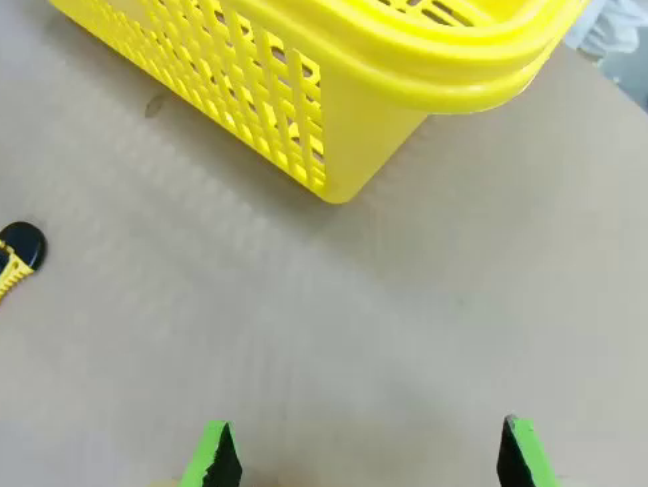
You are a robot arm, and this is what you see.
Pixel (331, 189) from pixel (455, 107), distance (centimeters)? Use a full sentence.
Between pixel (331, 189) and pixel (455, 107), the distance is 15.3 centimeters.
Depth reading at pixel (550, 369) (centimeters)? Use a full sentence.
Seen from the camera, pixel (550, 369) lies at a depth of 25.3 centimeters.
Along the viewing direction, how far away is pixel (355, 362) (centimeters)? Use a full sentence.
The z-distance from the camera to pixel (355, 362) is 24.8 centimeters.
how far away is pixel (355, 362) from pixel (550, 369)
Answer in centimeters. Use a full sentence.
distance from pixel (550, 369) to pixel (355, 362) is roughly 11.5 centimeters
